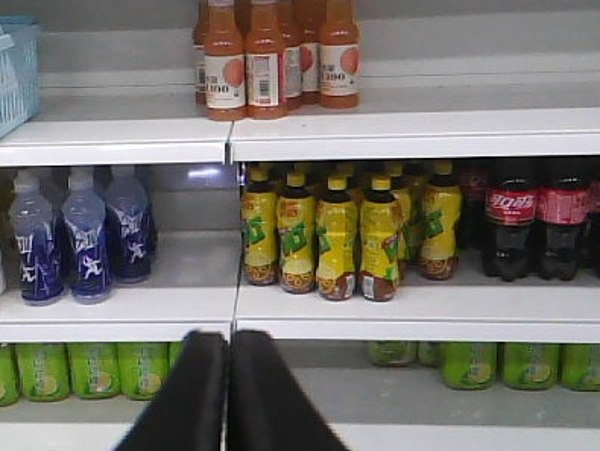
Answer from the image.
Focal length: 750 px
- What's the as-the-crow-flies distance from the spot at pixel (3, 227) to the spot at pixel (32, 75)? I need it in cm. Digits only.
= 25.1
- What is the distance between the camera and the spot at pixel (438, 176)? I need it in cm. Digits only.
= 126.0
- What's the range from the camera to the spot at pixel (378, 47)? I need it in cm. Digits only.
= 137.2
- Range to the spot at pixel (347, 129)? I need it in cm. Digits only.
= 111.4
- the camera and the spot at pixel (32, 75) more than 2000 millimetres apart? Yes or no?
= No
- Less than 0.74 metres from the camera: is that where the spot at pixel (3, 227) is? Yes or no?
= No
